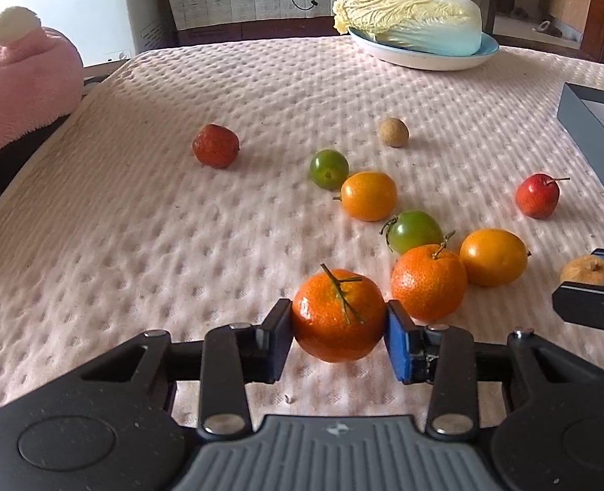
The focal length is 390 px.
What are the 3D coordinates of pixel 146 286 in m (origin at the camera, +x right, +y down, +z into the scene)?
(-0.090, 0.024, 0.211)

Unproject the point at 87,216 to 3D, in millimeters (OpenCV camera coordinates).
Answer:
(-159, -19, 255)

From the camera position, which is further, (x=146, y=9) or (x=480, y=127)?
(x=146, y=9)

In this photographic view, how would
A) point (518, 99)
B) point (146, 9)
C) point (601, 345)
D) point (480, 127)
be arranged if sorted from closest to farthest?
point (601, 345) < point (480, 127) < point (518, 99) < point (146, 9)

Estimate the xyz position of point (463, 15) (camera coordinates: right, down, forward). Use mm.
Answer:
(191, -277, 378)

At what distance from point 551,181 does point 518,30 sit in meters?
2.792

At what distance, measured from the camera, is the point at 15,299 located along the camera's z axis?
7.97 inches

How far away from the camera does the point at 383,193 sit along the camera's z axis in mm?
226

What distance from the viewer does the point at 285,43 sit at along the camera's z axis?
1.618 feet

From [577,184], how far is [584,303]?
187 millimetres

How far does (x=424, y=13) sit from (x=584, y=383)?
458 millimetres

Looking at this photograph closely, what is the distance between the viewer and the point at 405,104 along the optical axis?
349mm

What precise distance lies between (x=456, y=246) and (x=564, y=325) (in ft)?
0.267

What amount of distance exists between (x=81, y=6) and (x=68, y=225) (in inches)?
64.75

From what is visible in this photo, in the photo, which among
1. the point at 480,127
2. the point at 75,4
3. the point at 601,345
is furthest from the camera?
the point at 75,4

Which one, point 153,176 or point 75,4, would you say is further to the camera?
point 75,4

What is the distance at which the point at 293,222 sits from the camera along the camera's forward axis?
24.0 centimetres

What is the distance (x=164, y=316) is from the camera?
197mm

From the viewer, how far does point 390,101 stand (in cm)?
35.2

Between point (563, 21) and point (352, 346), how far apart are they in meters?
3.503

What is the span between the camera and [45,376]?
166mm

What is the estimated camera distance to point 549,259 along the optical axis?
0.205m

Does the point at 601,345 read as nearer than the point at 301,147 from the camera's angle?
Yes
